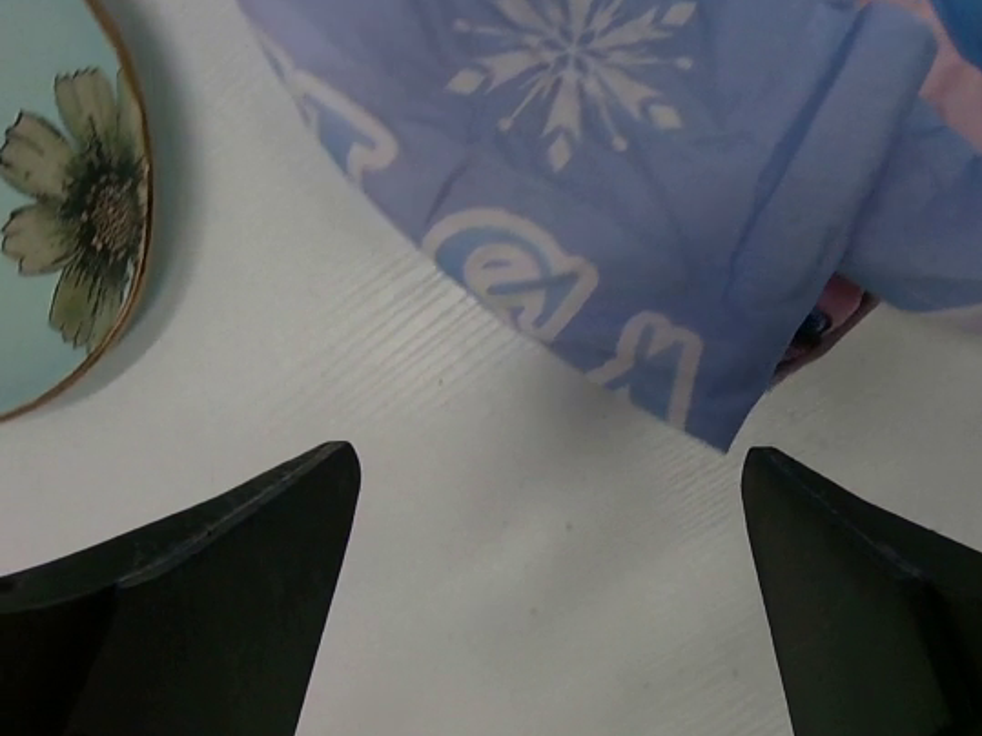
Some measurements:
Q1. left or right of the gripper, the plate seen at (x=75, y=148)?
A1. left

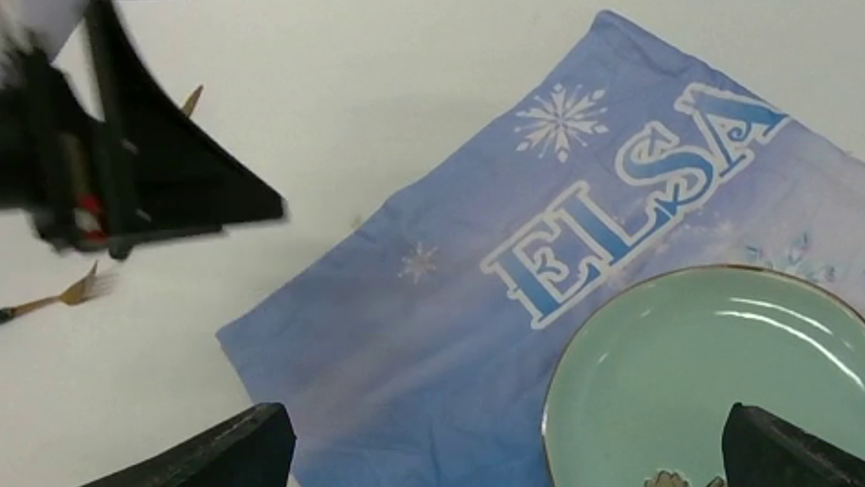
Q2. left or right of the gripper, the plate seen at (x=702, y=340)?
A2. right

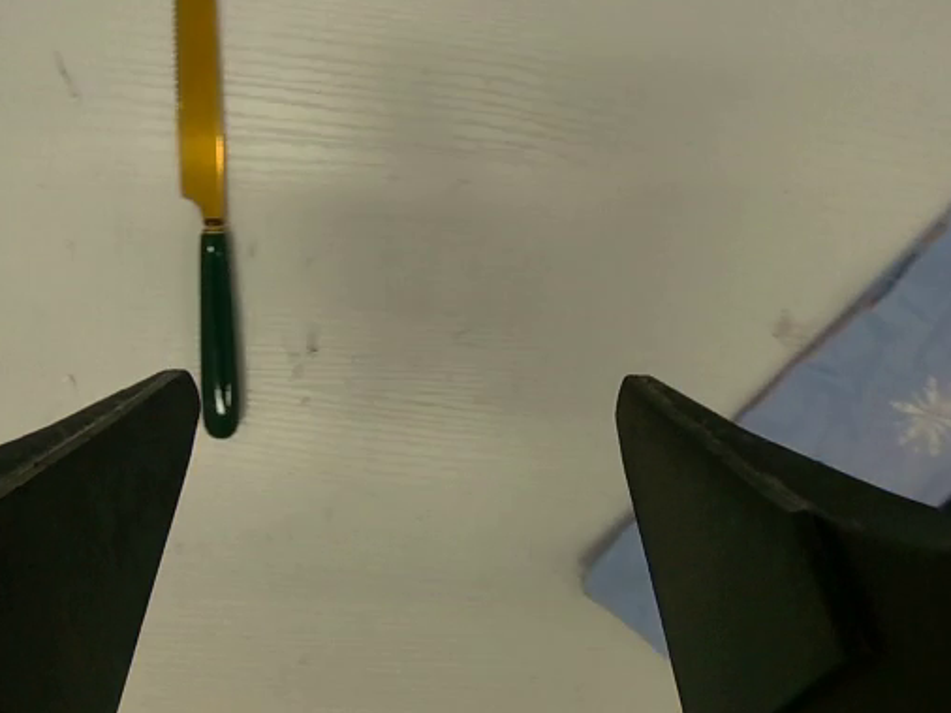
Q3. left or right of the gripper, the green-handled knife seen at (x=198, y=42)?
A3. left

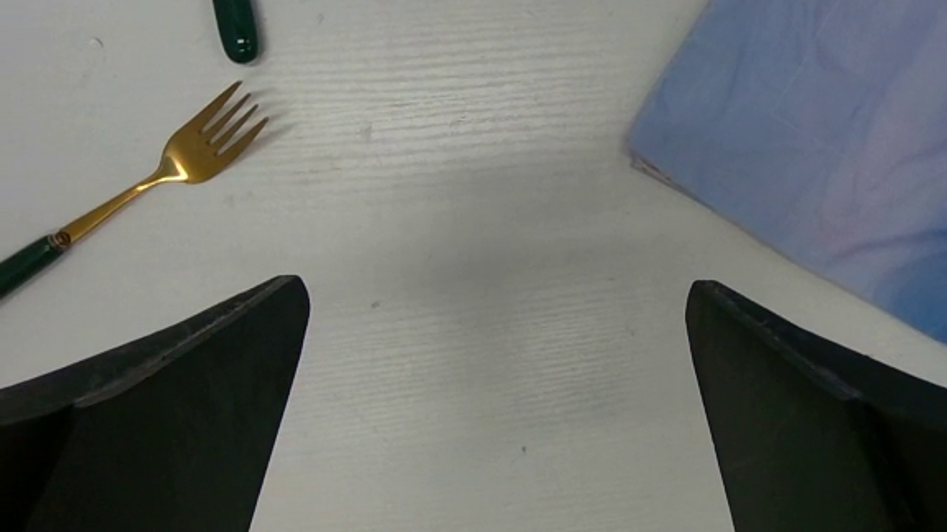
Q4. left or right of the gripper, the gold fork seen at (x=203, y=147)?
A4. left

